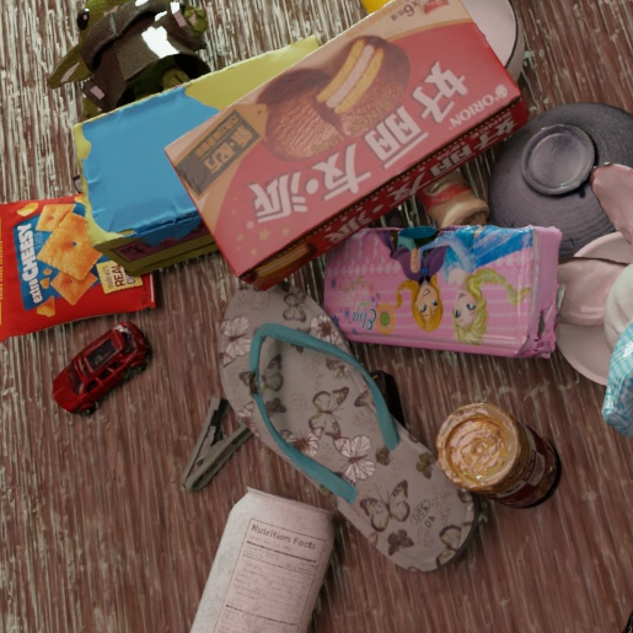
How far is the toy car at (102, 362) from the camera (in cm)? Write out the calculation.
Edge pixels: (57, 405), (143, 333)
Actual size ≈ 9.2 cm
Size in the image = sqrt((143 - 57)^2 + (405 - 333)^2) = 112 px
Focal length ≈ 1130 px
Distance from the camera = focal length * actual size / size in the image = 1130 * 9.2 / 112 = 92.8 cm
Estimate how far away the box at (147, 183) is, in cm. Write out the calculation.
Edge pixels: (72, 135), (320, 40)
Actual size ≈ 21.3 cm
Size in the image = sqrt((320 - 72)^2 + (135 - 40)^2) = 266 px
Distance from the camera = focal length * actual size / size in the image = 1130 * 21.3 / 266 = 90.5 cm
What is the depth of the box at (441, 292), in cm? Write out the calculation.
Edge pixels: (323, 283), (557, 293)
Actual size ≈ 16.3 cm
Size in the image = sqrt((557 - 323)^2 + (293 - 283)^2) = 234 px
Distance from the camera = focal length * actual size / size in the image = 1130 * 16.3 / 234 = 78.7 cm
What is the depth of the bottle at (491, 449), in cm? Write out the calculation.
Edge pixels: (443, 422), (553, 493)
Actual size ≈ 8.6 cm
Size in the image = sqrt((553 - 443)^2 + (493 - 422)^2) = 131 px
Distance from the camera = focal length * actual size / size in the image = 1130 * 8.6 / 131 = 74.2 cm
